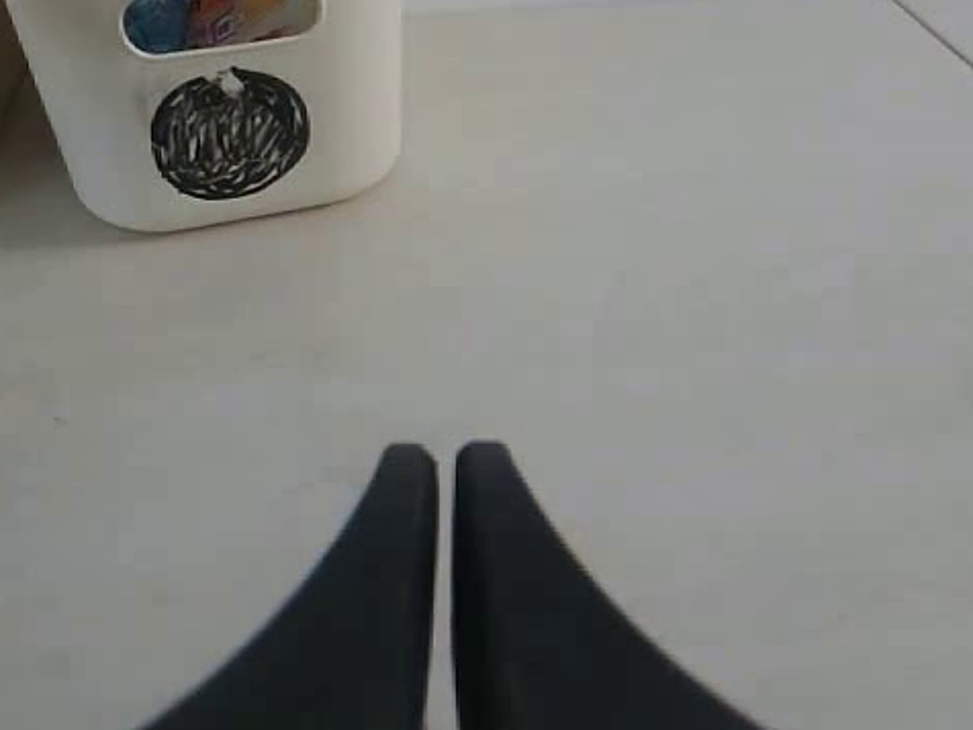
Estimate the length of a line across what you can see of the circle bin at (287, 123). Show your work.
Actual size ≈ 15.7 cm
Edge pixels: (11, 13), (399, 13)
Size in pixels = 399 − 11 = 388 px
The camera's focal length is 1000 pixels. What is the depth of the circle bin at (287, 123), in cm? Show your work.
Depth = focal length × actual size / size in pixels = 1000 × 15.7 / 388 = 40.5 cm
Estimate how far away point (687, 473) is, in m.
0.35
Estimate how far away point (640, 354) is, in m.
0.40
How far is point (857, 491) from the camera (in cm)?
34.1
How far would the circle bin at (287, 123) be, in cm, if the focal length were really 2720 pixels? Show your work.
Depth = focal length × actual size / size in pixels = 2720 × 15.7 / 388 = 110.1 cm
